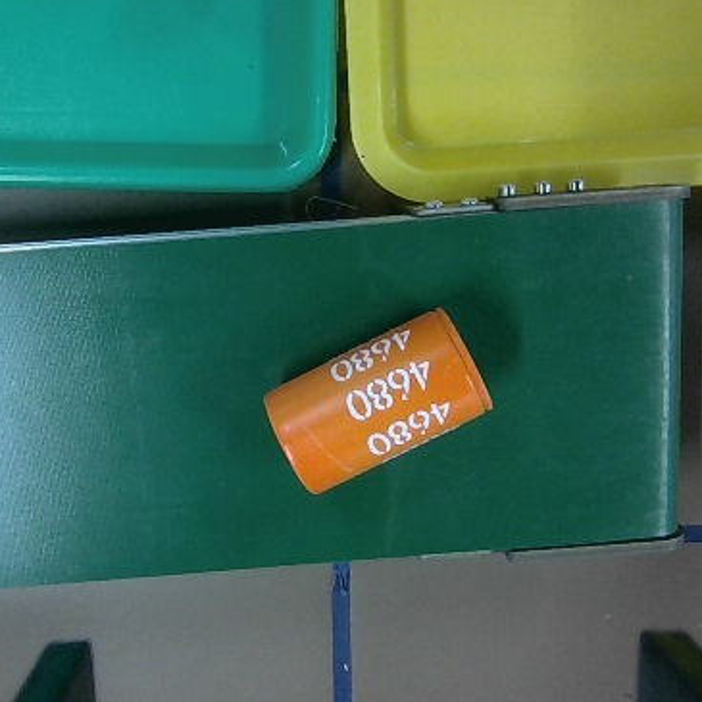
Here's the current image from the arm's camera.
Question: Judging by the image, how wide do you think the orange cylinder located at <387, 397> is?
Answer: 4.6 centimeters

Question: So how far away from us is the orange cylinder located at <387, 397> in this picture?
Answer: 35.0 centimeters

